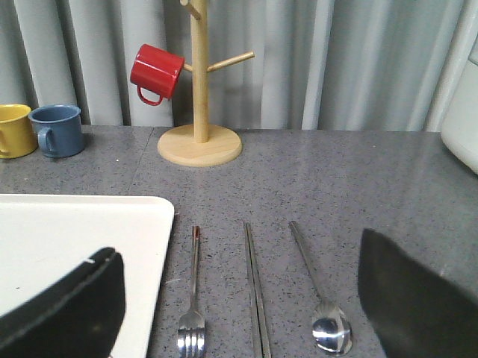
fingertip offset to the spoon: 8.5 centimeters to the right, 18.9 centimeters down, 17.8 centimeters forward
hand-frame displacement to the fork: 4.5 centimeters to the left, 18.4 centimeters down, 16.7 centimeters forward
